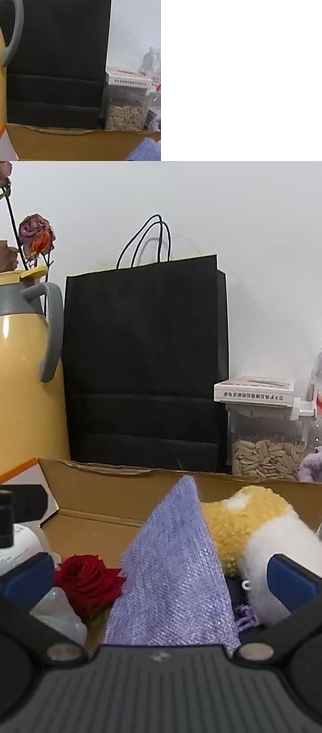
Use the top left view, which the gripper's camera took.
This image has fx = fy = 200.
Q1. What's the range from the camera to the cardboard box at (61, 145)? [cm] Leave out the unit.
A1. 30.6

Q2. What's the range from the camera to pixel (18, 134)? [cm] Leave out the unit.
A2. 29.1

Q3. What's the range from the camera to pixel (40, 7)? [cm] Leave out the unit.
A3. 41.8

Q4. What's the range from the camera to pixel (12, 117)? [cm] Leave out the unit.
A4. 44.0

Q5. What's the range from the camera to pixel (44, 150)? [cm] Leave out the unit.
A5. 30.3

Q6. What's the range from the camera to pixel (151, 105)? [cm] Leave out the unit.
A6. 53.7

